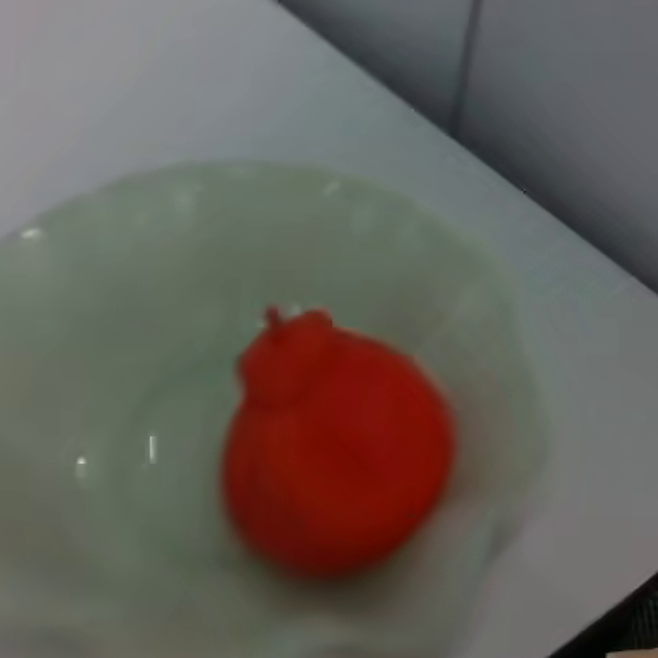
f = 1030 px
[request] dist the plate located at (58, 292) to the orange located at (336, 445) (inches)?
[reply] Looks like 6 in.
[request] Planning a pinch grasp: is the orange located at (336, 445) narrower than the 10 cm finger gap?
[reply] Yes.
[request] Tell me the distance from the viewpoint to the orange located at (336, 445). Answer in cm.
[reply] Maybe 35 cm.
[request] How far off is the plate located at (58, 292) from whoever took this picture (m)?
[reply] The camera is 0.41 m from the plate located at (58, 292).
